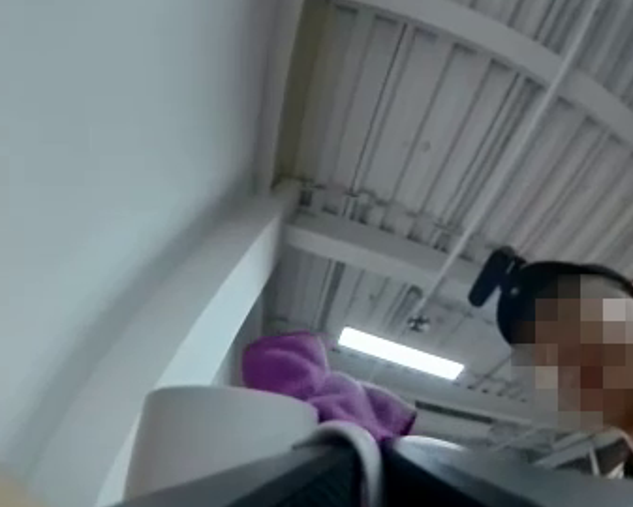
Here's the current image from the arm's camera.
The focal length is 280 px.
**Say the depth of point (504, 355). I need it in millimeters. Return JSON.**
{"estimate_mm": 2498}

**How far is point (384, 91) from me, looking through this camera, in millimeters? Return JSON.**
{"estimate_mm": 1576}

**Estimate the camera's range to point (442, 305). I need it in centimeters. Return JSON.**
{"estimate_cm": 234.3}

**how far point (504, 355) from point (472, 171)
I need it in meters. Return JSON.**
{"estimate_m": 2.084}

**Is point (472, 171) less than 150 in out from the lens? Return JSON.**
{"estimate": true}

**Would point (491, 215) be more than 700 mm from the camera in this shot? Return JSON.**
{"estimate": true}

